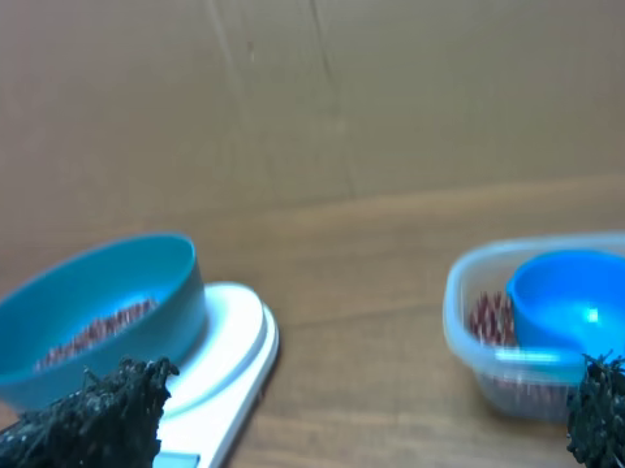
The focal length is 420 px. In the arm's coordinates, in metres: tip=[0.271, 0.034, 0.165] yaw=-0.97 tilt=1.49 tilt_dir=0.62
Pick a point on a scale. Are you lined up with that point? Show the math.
Scale: pixel (215, 388)
Going straight down, the gripper lands: below the picture
Error right in the picture ~ -0.145 m
Error up in the picture ~ 0.142 m
Picture right, in the arm's axes = (cos(yaw), sin(yaw)) = (cos(-0.97), sin(-0.97)) = (0.565, -0.825)
Picture up, in the arm's axes = (-sin(yaw), cos(yaw)) = (0.825, 0.565)
Move = error right * picture right + error up * picture up = -0.145 * (0.565, -0.825) + 0.142 * (0.825, 0.565) = (0.035, 0.200) m
Target = tip + move = (0.271, 0.034) + (0.035, 0.200) = (0.306, 0.234) m
Distance to move = sqrt(0.035**2 + 0.200**2) = 0.203 m
Lined up (within 0.02 m)? 0.203 >= 0.02, so no
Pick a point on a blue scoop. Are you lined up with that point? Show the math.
Blue scoop: pixel (594, 303)
Going straight down, the gripper lands: below the picture
Error right in the picture ~ 0.125 m
Error up in the picture ~ 0.161 m
Picture right, in the arm's axes = (cos(yaw), sin(yaw)) = (cos(-0.97), sin(-0.97)) = (0.565, -0.825)
Picture up, in the arm's axes = (-sin(yaw), cos(yaw)) = (0.825, 0.565)
Move = error right * picture right + error up * picture up = 0.125 * (0.565, -0.825) + 0.161 * (0.825, 0.565) = (0.203, -0.012) m
Target = tip + move = (0.271, 0.034) + (0.203, -0.012) = (0.474, 0.022) m
Distance to move = sqrt(0.203**2 + (-0.012)**2) = 0.203 m
Lined up (within 0.02 m)? 0.203 >= 0.02, so no
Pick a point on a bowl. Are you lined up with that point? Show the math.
Bowl: pixel (139, 268)
Going straight down, the gripper lands: below the picture
Error right in the picture ~ -0.244 m
Error up in the picture ~ 0.257 m
Picture right, in the arm's axes = (cos(yaw), sin(yaw)) = (cos(-0.97), sin(-0.97)) = (0.565, -0.825)
Picture up, in the arm's axes = (-sin(yaw), cos(yaw)) = (0.825, 0.565)
Move = error right * picture right + error up * picture up = -0.244 * (0.565, -0.825) + 0.257 * (0.825, 0.565) = (0.074, 0.347) m
Target = tip + move = (0.271, 0.034) + (0.074, 0.347) = (0.345, 0.381) m
Distance to move = sqrt(0.074**2 + 0.347**2) = 0.355 m
Lined up (within 0.02 m)? 0.355 >= 0.02, so no
